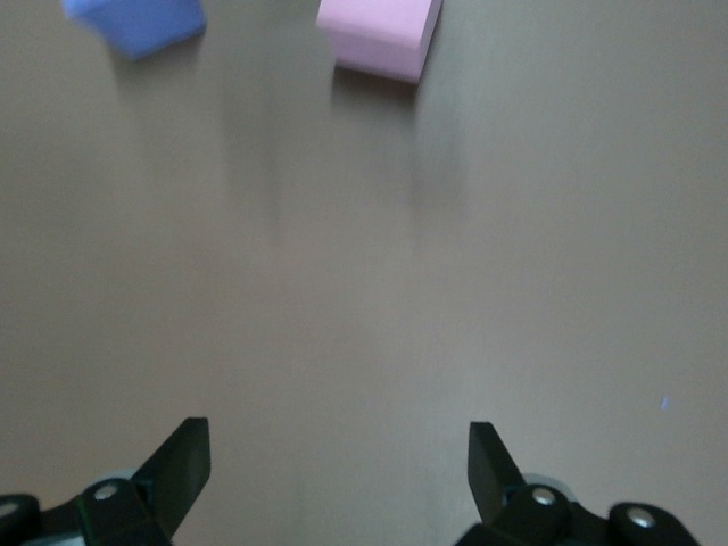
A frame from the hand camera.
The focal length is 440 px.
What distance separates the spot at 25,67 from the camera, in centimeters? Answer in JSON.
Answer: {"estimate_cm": 32.8}
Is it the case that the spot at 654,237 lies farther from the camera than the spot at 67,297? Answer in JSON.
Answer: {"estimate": false}
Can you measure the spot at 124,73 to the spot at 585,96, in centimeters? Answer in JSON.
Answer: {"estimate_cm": 32.4}
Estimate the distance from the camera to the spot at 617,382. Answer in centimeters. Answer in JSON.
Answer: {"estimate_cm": 30.1}
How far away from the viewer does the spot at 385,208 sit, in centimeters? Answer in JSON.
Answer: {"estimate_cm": 30.8}
